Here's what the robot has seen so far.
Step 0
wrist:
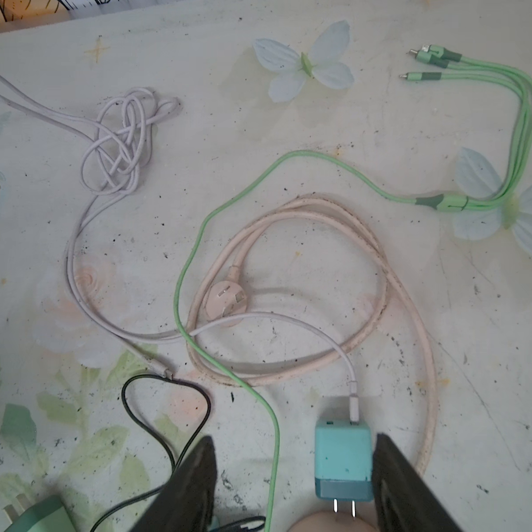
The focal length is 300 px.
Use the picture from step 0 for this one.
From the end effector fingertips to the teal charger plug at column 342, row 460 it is 13.6 centimeters.
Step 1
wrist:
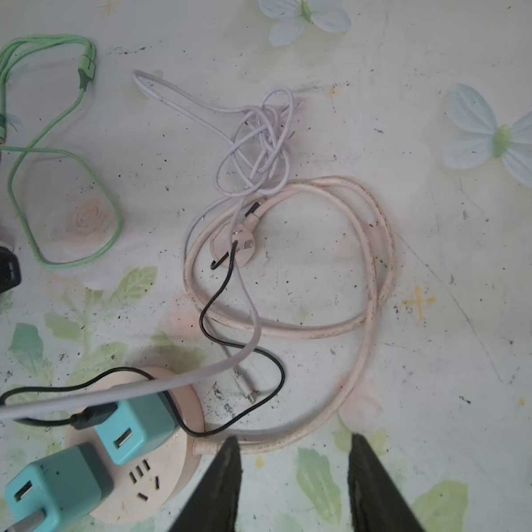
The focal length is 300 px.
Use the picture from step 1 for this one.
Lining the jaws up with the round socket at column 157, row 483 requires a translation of 9.7 centimeters to the left and 13.2 centimeters down.
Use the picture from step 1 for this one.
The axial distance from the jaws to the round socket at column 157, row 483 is 7.0 centimeters.
